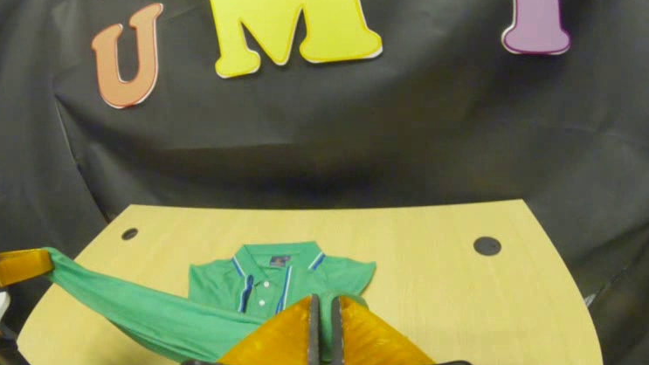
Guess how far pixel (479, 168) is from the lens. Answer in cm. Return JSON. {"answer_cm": 51.1}
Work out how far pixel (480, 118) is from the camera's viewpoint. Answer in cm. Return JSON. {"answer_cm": 45.3}
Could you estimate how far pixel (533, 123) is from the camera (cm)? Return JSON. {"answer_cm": 42.2}
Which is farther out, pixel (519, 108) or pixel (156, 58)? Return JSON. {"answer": "pixel (156, 58)"}
